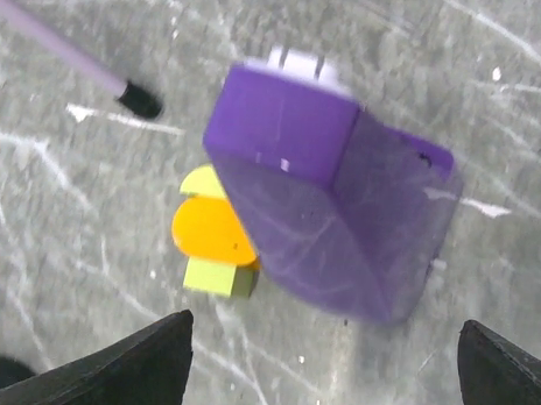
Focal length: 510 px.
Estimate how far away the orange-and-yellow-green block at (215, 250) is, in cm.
31.9
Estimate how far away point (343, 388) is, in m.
0.319
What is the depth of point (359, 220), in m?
0.164
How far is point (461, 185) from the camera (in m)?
0.318
